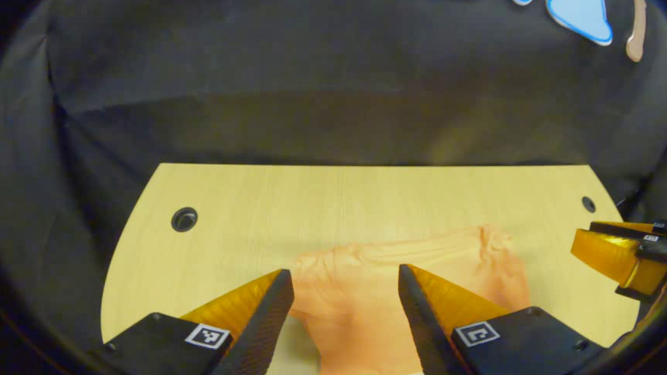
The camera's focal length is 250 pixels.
The estimated depth of the orange shirt at [385, 302] from the camera is 30.8 centimetres.
The distance between the lens and the point at [297, 264] is 35.8 centimetres.
Looking through the camera, the point at [426, 300] is about 10.6 centimetres away.
